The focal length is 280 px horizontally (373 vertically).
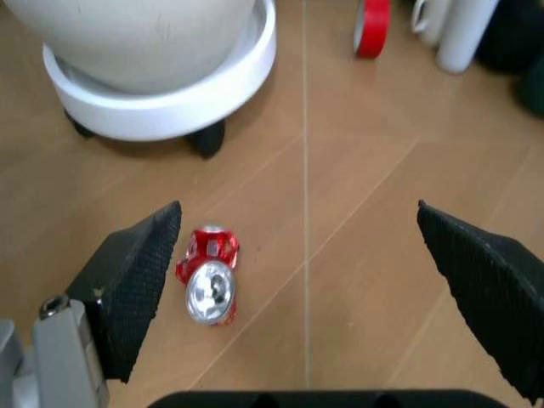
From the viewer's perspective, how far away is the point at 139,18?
29.5cm

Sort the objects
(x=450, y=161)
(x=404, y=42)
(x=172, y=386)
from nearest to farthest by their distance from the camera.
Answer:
(x=172, y=386), (x=450, y=161), (x=404, y=42)

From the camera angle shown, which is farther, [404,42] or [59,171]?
[404,42]

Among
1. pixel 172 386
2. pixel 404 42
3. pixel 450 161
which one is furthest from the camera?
pixel 404 42

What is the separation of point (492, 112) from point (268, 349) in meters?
0.489

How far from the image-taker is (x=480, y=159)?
0.421 m

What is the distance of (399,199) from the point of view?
1.289 feet

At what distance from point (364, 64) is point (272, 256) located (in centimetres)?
37.7

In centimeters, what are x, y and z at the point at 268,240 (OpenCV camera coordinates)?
(-0.2, 3.6, 37.5)

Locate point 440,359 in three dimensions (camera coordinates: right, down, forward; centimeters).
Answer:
(18.2, 12.3, 29.0)

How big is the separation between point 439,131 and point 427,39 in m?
0.221

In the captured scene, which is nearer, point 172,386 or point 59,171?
point 172,386

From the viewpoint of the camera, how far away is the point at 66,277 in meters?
0.342

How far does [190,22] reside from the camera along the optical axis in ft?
1.040

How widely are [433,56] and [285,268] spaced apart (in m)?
0.482

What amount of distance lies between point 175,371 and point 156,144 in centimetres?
27.2

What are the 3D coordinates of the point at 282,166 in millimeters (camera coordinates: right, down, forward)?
(21, -46, 431)

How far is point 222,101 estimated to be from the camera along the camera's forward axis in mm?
385

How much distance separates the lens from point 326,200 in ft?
1.323

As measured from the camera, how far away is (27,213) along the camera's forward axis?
387 millimetres

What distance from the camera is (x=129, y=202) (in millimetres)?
398

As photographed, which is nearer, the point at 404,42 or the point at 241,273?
the point at 241,273

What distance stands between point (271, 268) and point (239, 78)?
0.202 metres
